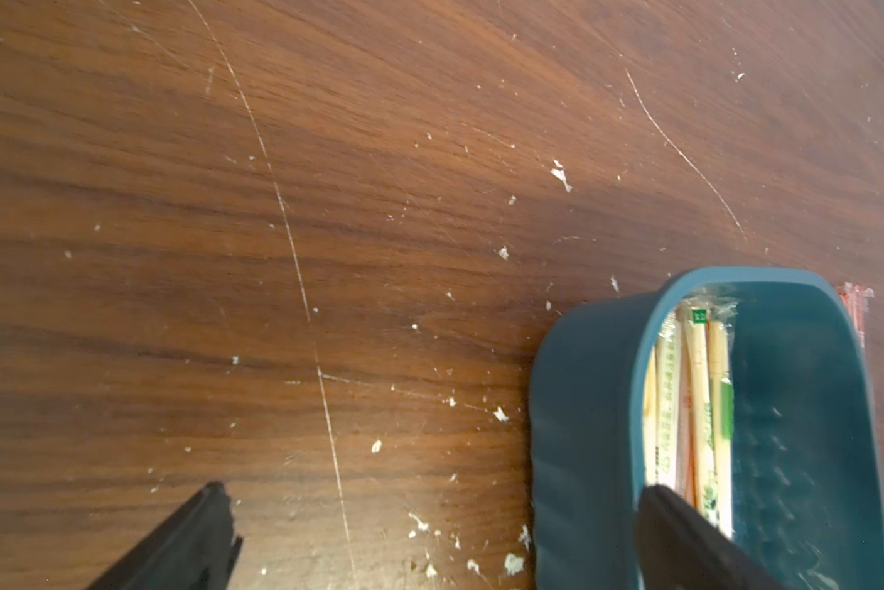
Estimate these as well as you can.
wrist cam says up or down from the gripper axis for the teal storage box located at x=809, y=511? Down.
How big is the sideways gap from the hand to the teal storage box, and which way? Right: 192 millimetres.
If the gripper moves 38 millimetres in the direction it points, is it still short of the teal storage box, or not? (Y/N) Y.
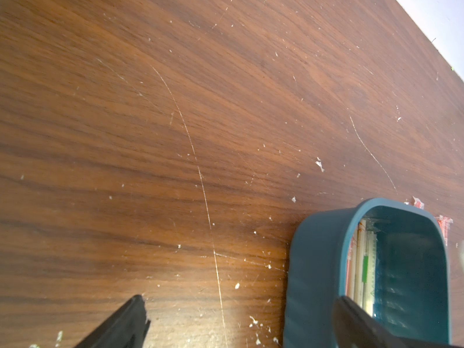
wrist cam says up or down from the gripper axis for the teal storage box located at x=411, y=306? Down.
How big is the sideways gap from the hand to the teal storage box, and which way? Right: 178 millimetres.
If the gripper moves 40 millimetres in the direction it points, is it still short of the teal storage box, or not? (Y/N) Y.
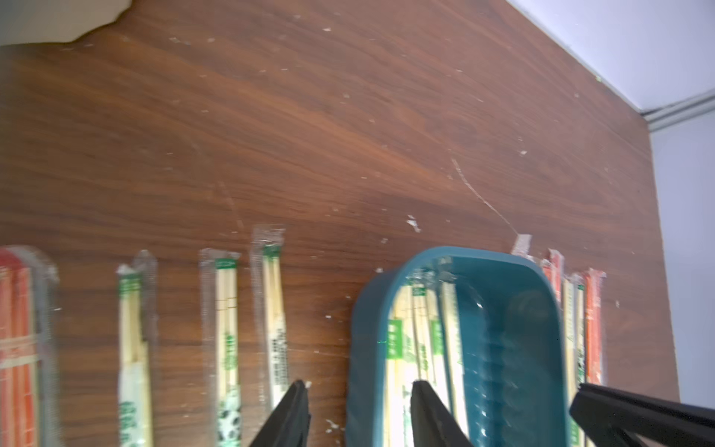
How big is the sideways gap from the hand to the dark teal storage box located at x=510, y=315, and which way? Right: 135 millimetres.
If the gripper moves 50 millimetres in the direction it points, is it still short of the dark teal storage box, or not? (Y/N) Y.
